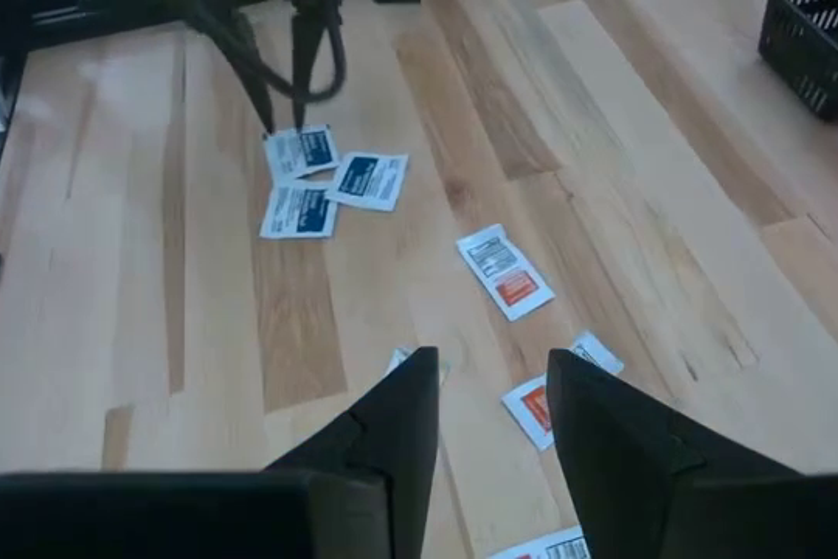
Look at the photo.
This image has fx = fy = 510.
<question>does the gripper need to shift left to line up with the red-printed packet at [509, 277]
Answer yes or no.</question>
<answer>no</answer>
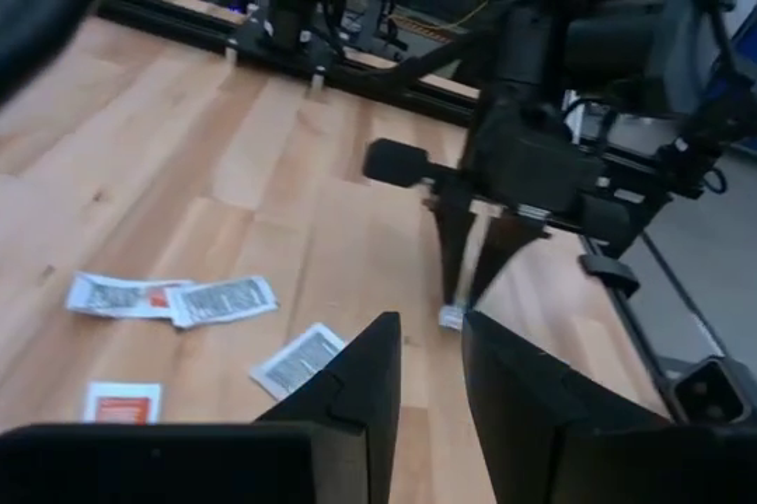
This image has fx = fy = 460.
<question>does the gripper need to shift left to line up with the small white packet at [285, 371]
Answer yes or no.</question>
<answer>yes</answer>
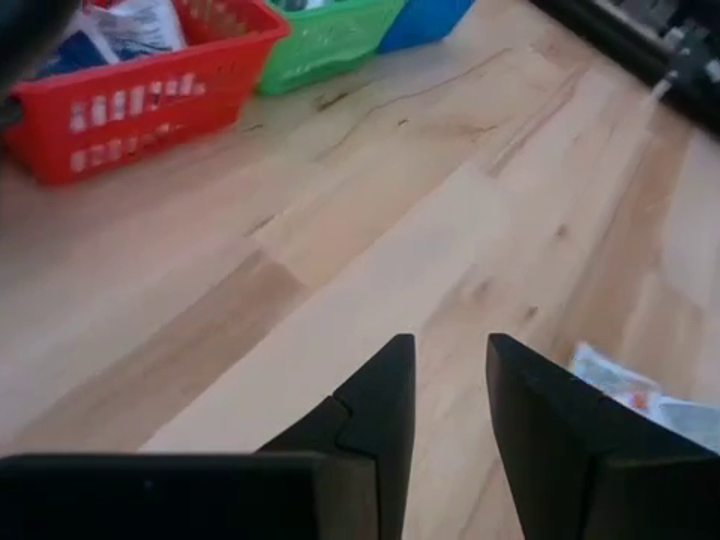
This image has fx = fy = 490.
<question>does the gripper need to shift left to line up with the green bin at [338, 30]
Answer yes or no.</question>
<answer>yes</answer>
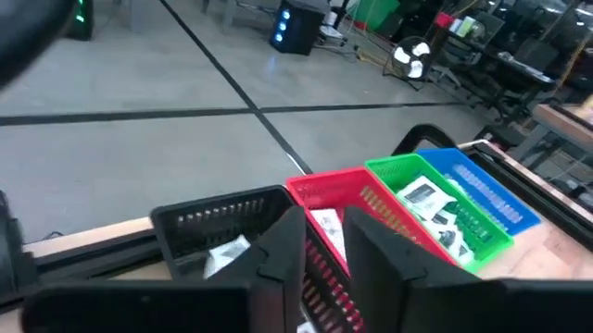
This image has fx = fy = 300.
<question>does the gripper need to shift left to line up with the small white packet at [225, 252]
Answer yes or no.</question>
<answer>yes</answer>
